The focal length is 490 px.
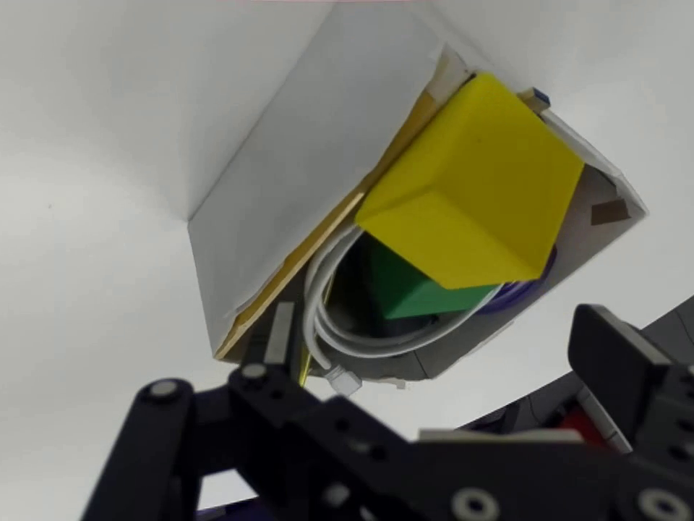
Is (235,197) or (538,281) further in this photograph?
(538,281)

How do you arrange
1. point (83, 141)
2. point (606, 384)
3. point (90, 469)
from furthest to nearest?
1. point (90, 469)
2. point (83, 141)
3. point (606, 384)

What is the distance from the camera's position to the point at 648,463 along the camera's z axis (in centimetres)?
7.9

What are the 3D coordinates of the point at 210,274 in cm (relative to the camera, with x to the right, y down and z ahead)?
(-7.1, 0.7, 25.7)

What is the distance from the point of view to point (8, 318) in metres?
0.310

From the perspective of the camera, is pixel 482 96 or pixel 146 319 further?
pixel 146 319

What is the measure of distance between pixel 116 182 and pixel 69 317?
119mm

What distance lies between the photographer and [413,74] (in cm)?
17.3

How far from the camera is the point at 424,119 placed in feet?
0.564

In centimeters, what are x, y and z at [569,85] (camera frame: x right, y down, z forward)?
(14.3, -11.2, 32.2)

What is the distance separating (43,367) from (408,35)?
1.113ft

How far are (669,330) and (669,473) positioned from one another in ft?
7.805

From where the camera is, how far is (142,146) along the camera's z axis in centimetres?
25.3

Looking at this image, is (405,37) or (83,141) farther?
(83,141)

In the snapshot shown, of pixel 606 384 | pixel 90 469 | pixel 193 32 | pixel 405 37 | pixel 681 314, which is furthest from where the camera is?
pixel 681 314

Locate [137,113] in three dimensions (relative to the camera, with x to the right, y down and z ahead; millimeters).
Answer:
(-102, -72, 239)

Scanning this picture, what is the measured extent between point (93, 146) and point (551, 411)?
3.646 meters

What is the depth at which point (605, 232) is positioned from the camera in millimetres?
288

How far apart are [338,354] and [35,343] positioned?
209 mm

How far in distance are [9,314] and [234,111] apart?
197 mm

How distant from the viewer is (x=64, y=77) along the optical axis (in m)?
0.216

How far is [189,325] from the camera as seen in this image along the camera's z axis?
37.5cm

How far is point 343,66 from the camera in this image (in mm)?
212
